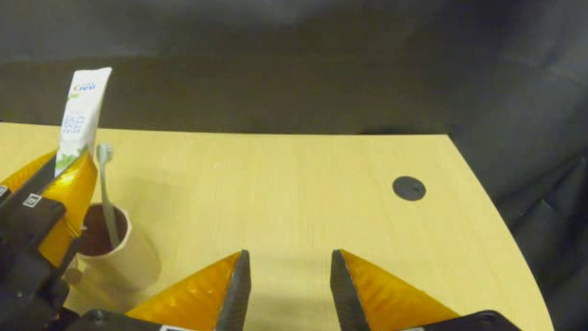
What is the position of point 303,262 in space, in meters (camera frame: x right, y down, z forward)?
(0.011, 0.119, 0.325)

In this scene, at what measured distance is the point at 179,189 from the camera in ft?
1.330

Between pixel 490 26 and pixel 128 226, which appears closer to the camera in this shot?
pixel 128 226

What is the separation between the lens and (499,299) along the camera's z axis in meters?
0.274

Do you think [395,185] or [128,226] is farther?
[395,185]

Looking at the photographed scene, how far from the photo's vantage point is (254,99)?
451 mm

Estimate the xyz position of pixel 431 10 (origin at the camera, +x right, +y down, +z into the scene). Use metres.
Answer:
(0.183, -0.226, 0.335)

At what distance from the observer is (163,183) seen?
0.412m

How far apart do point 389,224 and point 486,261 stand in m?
0.143

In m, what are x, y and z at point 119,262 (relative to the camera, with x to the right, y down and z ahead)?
(-0.158, 0.103, 0.241)

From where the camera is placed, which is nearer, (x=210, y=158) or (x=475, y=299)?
(x=475, y=299)

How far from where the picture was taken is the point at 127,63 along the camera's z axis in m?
0.389

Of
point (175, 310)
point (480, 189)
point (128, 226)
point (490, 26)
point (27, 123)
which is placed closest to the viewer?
point (175, 310)

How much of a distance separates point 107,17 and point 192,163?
0.909ft

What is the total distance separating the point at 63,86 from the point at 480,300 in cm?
70.2

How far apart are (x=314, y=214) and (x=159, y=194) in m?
0.207

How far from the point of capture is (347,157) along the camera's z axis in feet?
1.557

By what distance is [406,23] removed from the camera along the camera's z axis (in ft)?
1.155

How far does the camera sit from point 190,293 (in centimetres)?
10.7

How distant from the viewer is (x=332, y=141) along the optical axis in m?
0.507

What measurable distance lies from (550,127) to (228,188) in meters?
0.640

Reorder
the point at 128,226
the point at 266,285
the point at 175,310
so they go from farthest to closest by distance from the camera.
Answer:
the point at 266,285, the point at 128,226, the point at 175,310

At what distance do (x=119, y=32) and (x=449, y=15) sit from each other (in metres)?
0.456
